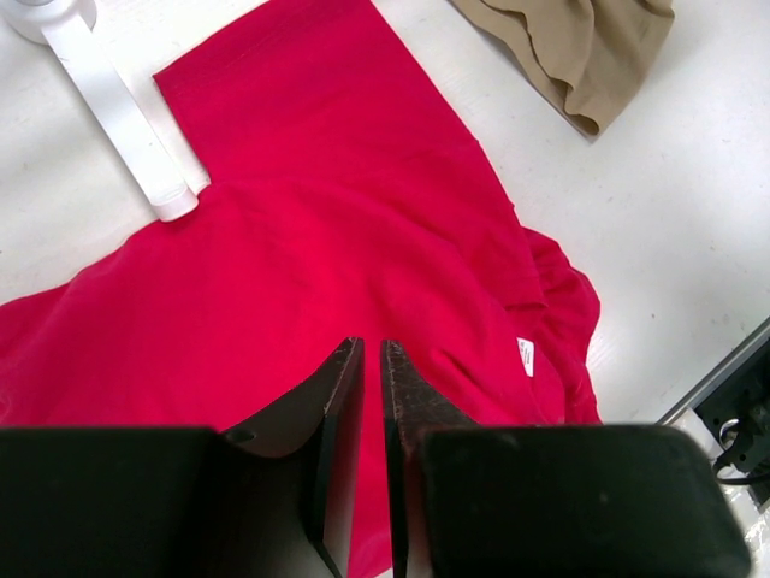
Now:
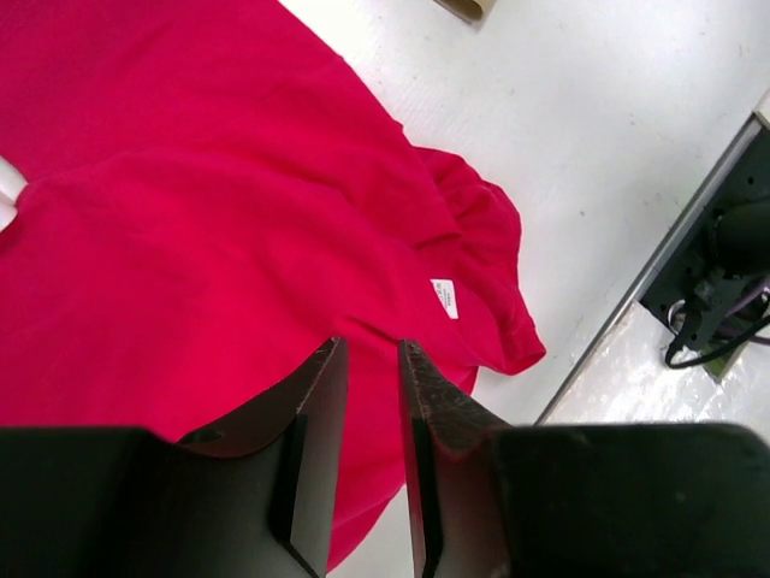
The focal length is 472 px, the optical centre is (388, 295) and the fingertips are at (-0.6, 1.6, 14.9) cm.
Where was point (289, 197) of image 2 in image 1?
[414, 241]
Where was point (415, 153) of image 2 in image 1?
[521, 230]
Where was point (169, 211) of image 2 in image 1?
[310, 229]
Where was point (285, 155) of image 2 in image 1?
[414, 208]
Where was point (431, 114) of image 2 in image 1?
[538, 202]
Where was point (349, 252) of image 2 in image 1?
[453, 297]
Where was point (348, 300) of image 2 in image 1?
[444, 337]
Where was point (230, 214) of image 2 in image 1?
[359, 244]
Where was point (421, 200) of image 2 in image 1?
[519, 270]
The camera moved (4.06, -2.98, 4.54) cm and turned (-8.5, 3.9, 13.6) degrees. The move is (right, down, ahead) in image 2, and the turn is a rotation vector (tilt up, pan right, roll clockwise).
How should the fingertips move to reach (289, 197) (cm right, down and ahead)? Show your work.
Match in image 1: (414, 241)
Lens distortion: small
Without the rotation = (414, 241) rotated by (8.5, -3.9, -13.6) degrees = (360, 168)
Disparity in x = 360 - 289 = 71 px
Pixels from centre = 360 - 388 = -28 px
Depth = (focal length * move right - pixels from centre * move ahead) / disparity = (472 * 4.06 - (-28) * 4.54) / 71 = (1916.32 - (-127.12)) / 71 = 2043.44 / 71 = 28.8 cm
Right of the camera = (x - centre x) * depth / focal length = (289 - 388) * 28.8 / 472 = -6.0 cm
Down from the camera = (y - centre y) * depth / focal length = (197 - 295) * 28.8 / 472 = -6.0 cm
From the fingertips = (right, down, depth) - fingertips = (-6.0, -6.0, 28.8) - (-0.6, 1.6, 14.9) = (-5.4, -7.6, 13.9) cm
Between the fingers? no
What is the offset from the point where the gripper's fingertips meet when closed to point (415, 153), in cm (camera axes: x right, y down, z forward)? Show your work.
Match in image 1: (521, 230)
Lens distortion: small
Without the rotation = (521, 230) rotated by (8.5, -3.9, -13.6) degrees = (464, 132)
Disparity in x = 464 - 415 = 49 px
Pixels from centre = 464 - 388 = 76 px
Depth = (focal length * move right - pixels from centre * move ahead) / disparity = (472 * 4.06 - 76 * 4.54) / 49 = (1916.32 - 345.04) / 49 = 1571.28 / 49 = 32.1 cm
Right of the camera = (x - centre x) * depth / focal length = (415 - 388) * 32.1 / 472 = 1.8 cm
Down from the camera = (y - centre y) * depth / focal length = (153 - 295) * 32.1 / 472 = -9.7 cm
From the fingertips = (right, down, depth) - fingertips = (1.8, -9.7, 32.1) - (-0.6, 1.6, 14.9) = (2.4, -11.3, 17.2) cm
Between the fingers? no
